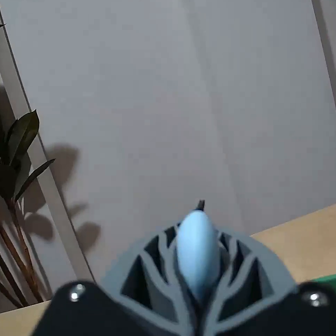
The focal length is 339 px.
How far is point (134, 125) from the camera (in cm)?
154.4
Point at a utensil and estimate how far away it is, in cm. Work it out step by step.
Location: (197, 256)
Endpoints: (176, 255), (219, 252)
Size in the image = sqrt((219 - 176)^2 + (255 - 252)^2) = 43 px
Actual size ≈ 1.3 cm
Distance from the camera = focal length * actual size / size in the image = 339 * 1.3 / 43 = 10.2 cm
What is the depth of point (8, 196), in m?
1.216
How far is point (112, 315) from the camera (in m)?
0.072
